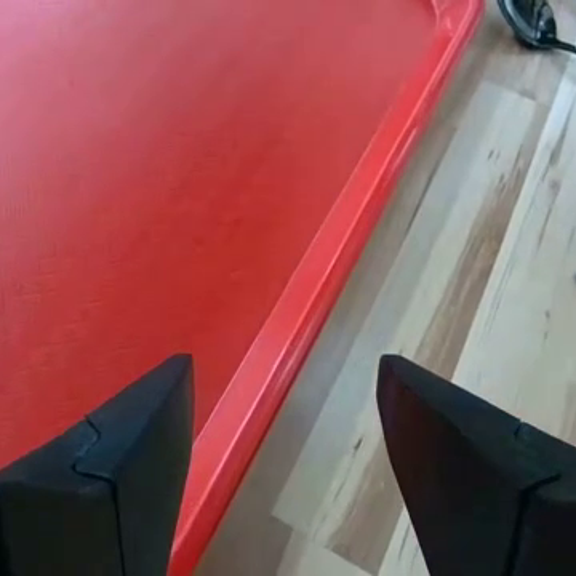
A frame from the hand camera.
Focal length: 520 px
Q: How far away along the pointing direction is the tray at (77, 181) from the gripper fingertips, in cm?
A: 15.9 cm
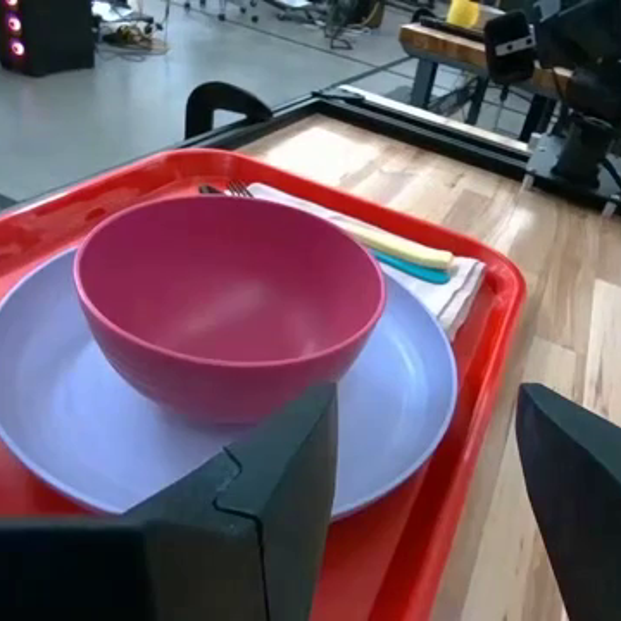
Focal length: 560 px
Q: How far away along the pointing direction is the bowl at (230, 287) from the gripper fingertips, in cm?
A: 22.5 cm
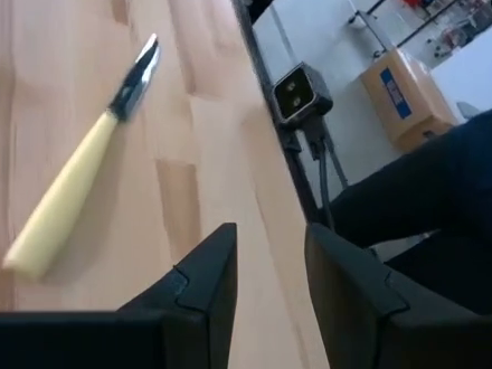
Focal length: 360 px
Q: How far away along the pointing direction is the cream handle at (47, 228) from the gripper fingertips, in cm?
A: 5.3 cm
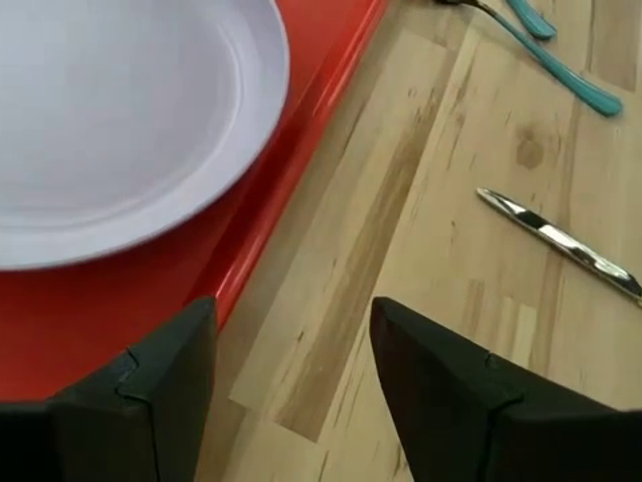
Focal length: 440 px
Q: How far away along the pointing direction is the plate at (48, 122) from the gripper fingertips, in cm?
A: 14.3 cm
